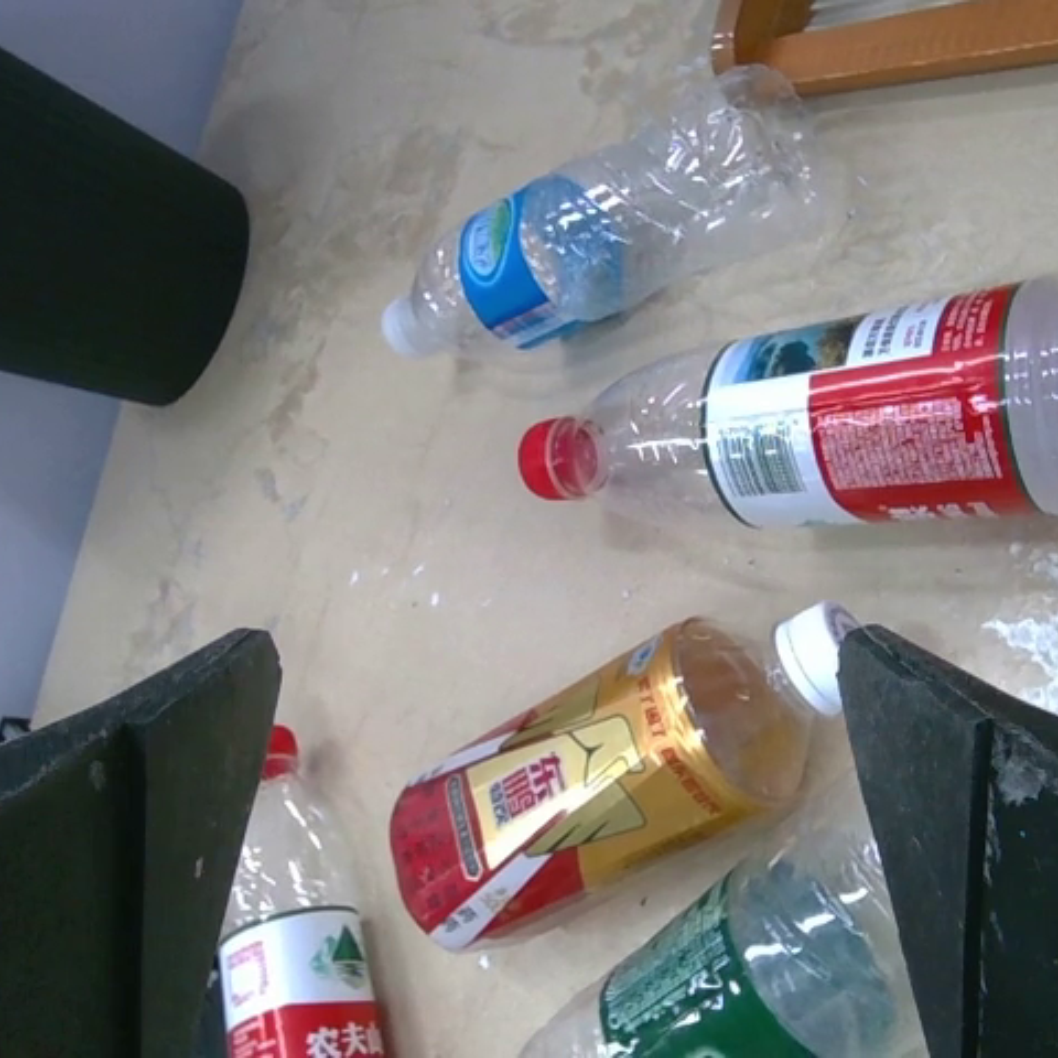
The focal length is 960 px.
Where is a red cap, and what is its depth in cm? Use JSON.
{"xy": [558, 452], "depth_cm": 36.1}
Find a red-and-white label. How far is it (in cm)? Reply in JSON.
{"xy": [856, 430], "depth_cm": 25.9}
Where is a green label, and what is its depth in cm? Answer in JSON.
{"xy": [682, 1008], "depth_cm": 25.5}
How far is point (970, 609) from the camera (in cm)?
28.7
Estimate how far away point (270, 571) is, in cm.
57.6
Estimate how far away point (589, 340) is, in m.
0.43
